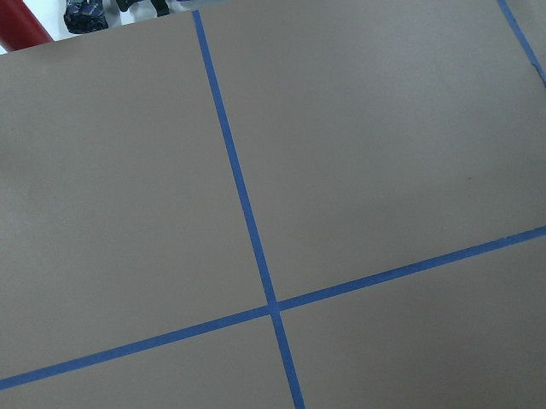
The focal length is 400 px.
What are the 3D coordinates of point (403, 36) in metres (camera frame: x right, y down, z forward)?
(0.170, -0.223, 0.516)

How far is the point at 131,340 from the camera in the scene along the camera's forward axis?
41.8cm

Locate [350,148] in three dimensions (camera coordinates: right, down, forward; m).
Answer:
(0.092, -0.070, 0.474)

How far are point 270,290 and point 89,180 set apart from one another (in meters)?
0.249

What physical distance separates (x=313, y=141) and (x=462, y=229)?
0.649 feet

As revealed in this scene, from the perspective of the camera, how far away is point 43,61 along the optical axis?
51.3 centimetres

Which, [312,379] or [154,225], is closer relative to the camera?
[312,379]

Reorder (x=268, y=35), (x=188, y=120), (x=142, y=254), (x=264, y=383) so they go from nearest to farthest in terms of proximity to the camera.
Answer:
(x=264, y=383) → (x=142, y=254) → (x=188, y=120) → (x=268, y=35)

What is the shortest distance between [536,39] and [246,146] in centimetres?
40.3

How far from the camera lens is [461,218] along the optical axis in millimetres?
450

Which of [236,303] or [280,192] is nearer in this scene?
[236,303]

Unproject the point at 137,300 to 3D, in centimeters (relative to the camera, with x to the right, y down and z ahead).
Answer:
(-14.7, 10.1, 42.9)

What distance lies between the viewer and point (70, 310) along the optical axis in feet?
1.401

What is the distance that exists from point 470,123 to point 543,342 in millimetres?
256

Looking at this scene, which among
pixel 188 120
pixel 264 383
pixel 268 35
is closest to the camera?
pixel 264 383

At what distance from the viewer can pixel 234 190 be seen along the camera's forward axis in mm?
462

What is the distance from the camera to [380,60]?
0.507 meters

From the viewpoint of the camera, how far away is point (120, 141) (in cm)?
48.1

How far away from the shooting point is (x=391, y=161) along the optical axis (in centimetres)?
46.9

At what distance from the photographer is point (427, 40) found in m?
0.514

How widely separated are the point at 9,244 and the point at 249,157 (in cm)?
29.0

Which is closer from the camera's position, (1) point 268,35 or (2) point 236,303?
(2) point 236,303

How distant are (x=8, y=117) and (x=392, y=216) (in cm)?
48.2
